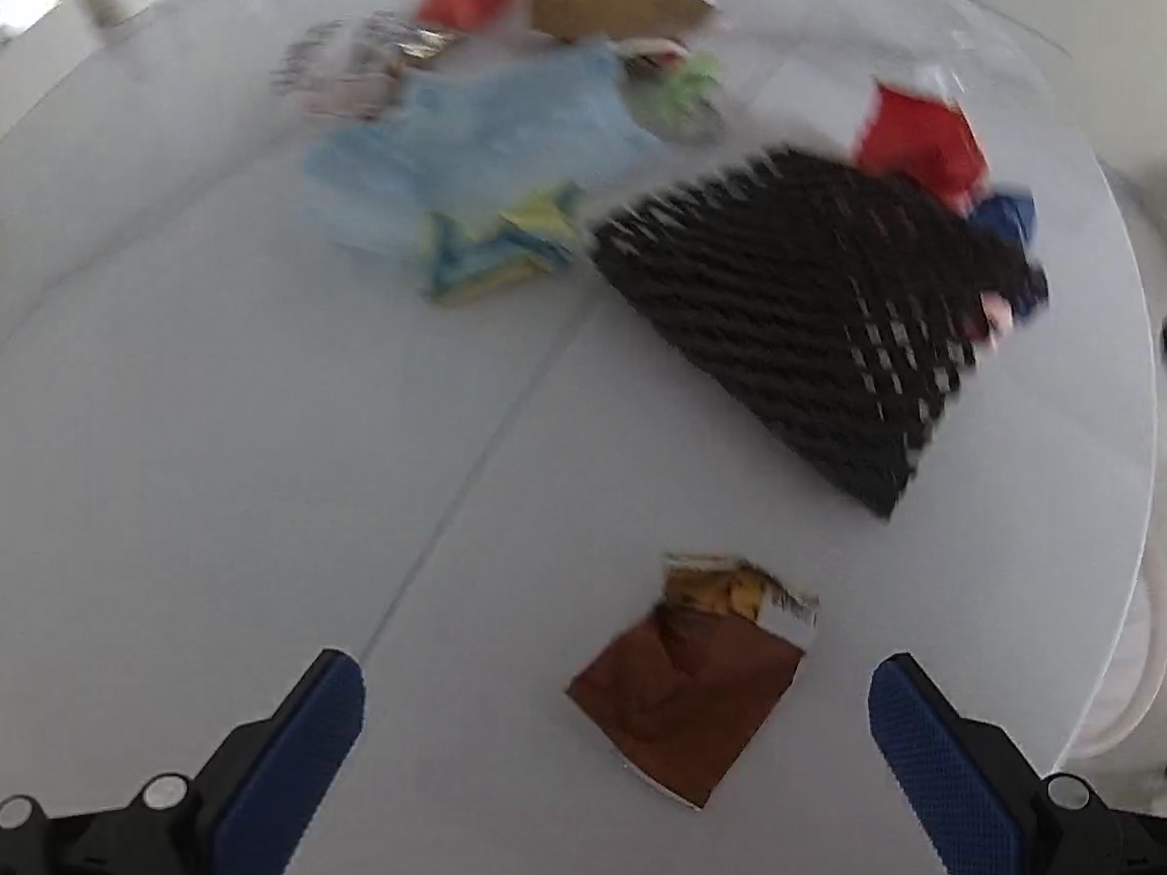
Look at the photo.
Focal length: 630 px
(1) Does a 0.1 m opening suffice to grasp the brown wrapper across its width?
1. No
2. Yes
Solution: 2. Yes
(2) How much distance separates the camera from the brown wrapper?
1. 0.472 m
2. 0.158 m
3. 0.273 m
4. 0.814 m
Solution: 2. 0.158 m
